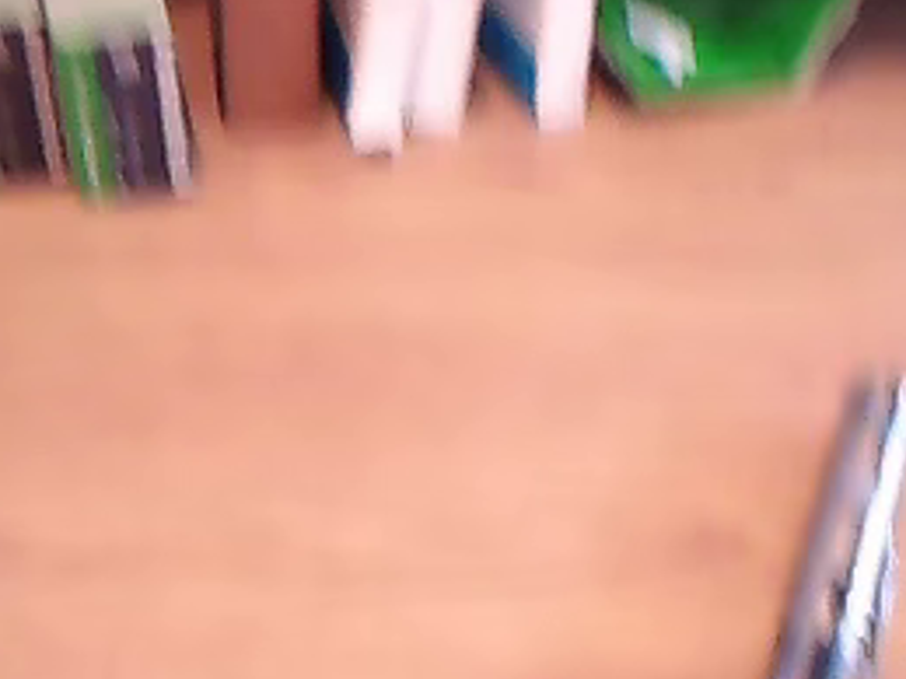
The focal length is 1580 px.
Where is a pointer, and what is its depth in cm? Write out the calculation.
Position in the image: (841, 572)
Edge pixels: (797, 563), (896, 585)
Size in the image = √((896 − 797)² + (585 − 563)²) = 101 px
True size ≈ 1.9 cm
Distance = focal length × true size ÷ size in the image = 1580 × 1.9 ÷ 101 = 29.7 cm
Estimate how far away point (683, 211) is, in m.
0.445
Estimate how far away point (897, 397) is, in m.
0.356
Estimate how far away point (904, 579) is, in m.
0.320
